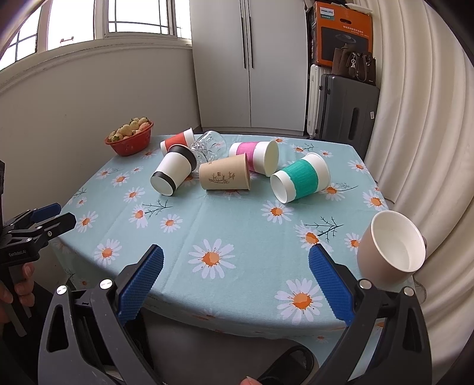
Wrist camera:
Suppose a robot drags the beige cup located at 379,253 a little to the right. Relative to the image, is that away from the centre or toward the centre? Away from the centre
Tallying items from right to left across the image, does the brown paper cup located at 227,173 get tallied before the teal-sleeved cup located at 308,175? No
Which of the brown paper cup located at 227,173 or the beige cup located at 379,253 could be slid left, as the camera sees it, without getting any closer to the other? The brown paper cup
